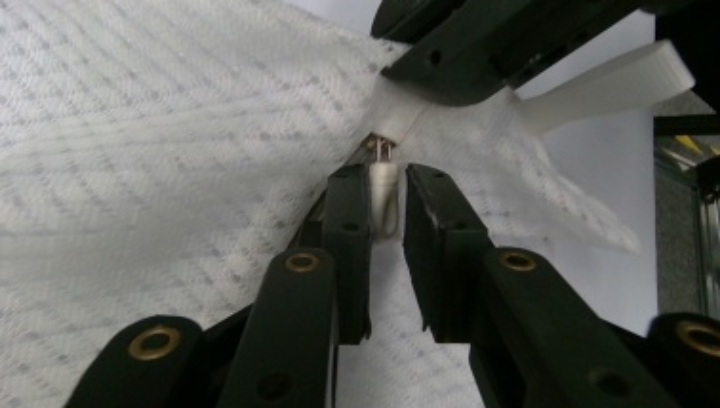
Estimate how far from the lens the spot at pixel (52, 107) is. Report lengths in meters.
Approx. 0.113 m.

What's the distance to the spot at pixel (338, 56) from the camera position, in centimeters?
Approx. 11.5 cm.

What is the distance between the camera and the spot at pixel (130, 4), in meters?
Approx. 0.126 m.

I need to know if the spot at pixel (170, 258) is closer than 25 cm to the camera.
Yes.

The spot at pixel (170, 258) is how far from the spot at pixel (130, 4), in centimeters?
Approx. 8.0 cm.

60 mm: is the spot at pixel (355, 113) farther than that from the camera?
Yes.

